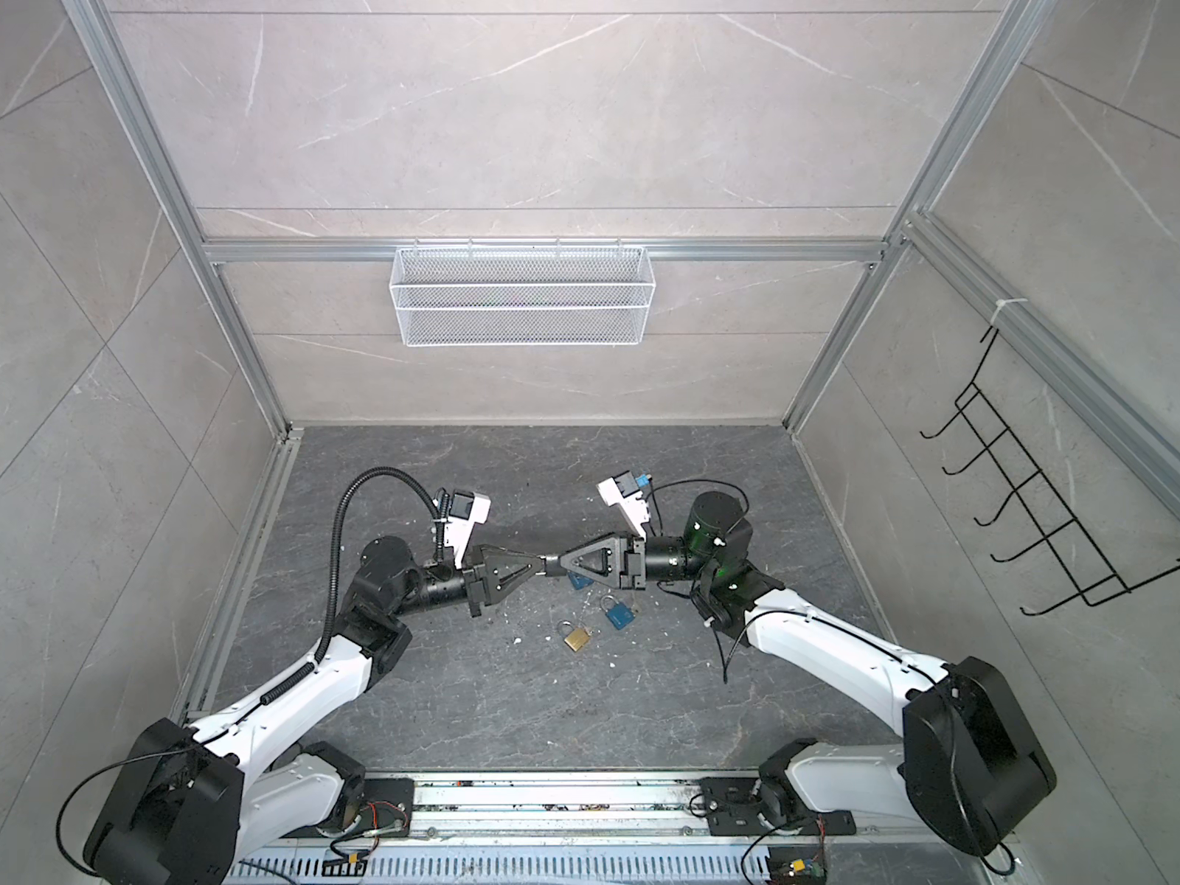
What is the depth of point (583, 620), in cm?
93.4
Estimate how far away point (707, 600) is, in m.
0.633
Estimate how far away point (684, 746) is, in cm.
80.6
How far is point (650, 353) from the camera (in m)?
1.125
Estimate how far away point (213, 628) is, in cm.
97.6
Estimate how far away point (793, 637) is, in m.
0.554
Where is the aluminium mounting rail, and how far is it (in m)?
(457, 808), 0.764 m
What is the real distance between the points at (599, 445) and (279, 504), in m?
0.689
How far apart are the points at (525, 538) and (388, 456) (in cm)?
36.5
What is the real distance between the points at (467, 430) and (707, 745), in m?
0.769
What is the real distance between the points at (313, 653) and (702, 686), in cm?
61.6
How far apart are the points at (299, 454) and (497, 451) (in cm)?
43.7
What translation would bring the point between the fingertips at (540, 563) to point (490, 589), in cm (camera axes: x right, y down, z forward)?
-6.4, 2.8, -2.9
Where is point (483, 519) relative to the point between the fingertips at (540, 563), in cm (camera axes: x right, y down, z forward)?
-7.1, -6.0, -4.0
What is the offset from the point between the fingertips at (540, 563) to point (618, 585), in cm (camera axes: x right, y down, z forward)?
9.5, 2.2, -3.3
